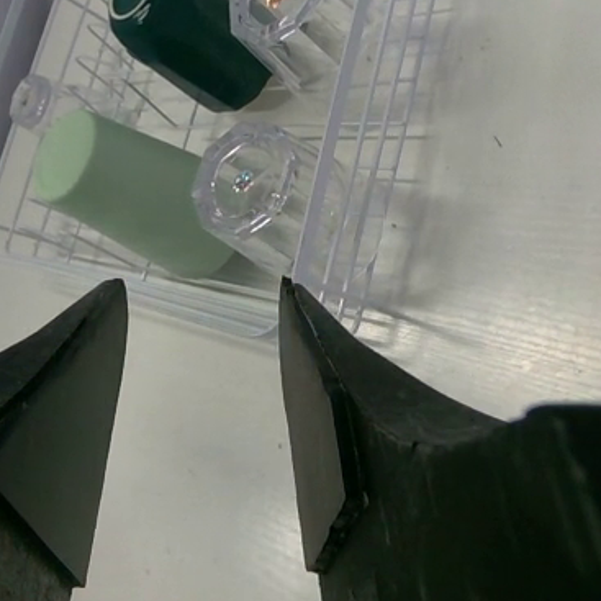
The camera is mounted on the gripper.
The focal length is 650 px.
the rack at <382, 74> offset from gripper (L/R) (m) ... right by 0.11
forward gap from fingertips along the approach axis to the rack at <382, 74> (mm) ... 277
